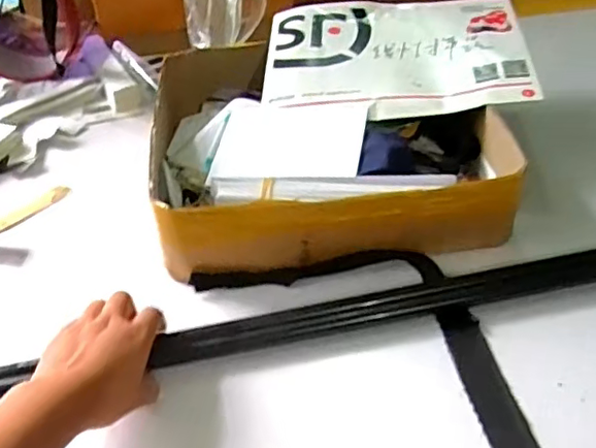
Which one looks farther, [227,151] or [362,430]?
[227,151]

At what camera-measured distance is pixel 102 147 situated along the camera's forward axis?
0.79 meters

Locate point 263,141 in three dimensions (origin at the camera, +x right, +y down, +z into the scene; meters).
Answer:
(-0.039, -0.093, 0.681)

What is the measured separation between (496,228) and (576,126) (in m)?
0.23

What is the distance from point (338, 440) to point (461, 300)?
0.17 meters

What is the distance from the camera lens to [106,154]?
2.567 feet

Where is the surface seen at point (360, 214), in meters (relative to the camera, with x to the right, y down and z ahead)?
(0.057, -0.009, 0.548)

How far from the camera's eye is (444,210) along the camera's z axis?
0.56 meters

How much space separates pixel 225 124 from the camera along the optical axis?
0.70 meters

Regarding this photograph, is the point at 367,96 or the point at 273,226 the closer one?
the point at 273,226

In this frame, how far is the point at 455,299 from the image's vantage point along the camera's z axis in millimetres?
547

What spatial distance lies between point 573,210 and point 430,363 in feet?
0.92

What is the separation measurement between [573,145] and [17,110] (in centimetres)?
72.4

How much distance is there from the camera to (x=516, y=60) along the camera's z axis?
2.250 ft

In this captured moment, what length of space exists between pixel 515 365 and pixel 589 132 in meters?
0.36

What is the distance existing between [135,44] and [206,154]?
406 millimetres

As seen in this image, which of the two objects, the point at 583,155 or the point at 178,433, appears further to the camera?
the point at 583,155

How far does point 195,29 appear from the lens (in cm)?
92.1

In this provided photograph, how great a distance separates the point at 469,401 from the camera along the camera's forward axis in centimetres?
47.3

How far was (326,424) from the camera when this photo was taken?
469 millimetres

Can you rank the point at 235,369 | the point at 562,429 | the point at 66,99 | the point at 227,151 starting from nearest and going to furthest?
1. the point at 562,429
2. the point at 235,369
3. the point at 227,151
4. the point at 66,99

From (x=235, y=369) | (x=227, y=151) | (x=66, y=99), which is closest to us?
(x=235, y=369)

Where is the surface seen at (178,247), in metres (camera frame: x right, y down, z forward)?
(-0.109, 0.021, 0.552)
